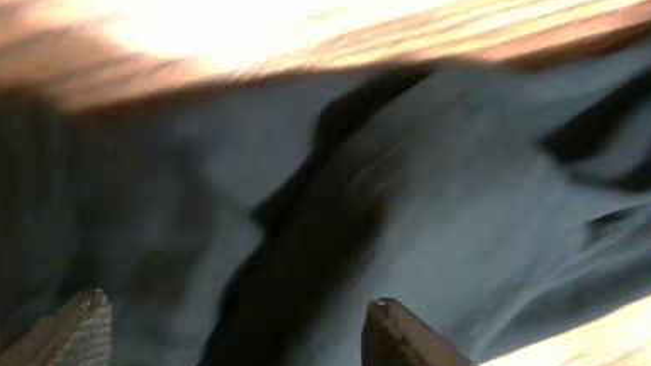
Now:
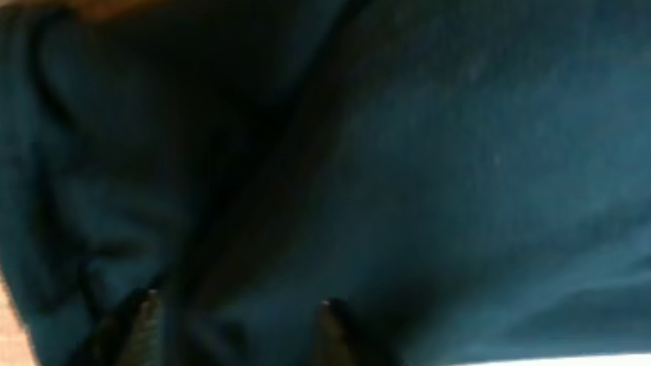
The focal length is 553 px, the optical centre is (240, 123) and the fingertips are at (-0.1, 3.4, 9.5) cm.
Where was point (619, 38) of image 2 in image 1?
[516, 165]
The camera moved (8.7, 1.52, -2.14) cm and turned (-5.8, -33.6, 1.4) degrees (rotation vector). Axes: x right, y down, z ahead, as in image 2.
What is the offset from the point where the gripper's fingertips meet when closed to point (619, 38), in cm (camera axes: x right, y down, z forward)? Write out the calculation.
Match in image 1: (516, 165)
Lens distortion: small
Corrected for the turn = (516, 165) rotated by (5.8, 33.6, -1.4) degrees = (1201, 99)
Parallax in x = 1201 - 619 = 582 px
Pixels from centre = 1201 - 240 = 961 px
Depth = (focal length * move right - pixels from centre * move ahead) / parallax = (553 * 8.7 - 961 * (-2.14)) / 582 = (4811.1 - (-2056.54)) / 582 = 6867.64 / 582 = 11.8 cm
Right of the camera = (x - centre x) * depth / focal length = (619 - 240) * 11.8 / 553 = 8.1 cm
Down from the camera = (y - centre y) * depth / focal length = (38 - 123) * 11.8 / 553 = -1.8 cm
Offset = (right, down, depth) - fingertips = (8.1, -1.8, 11.8) - (-0.1, 3.4, 9.5) = (8.2, -5.2, 2.3) cm
Between the fingers? no
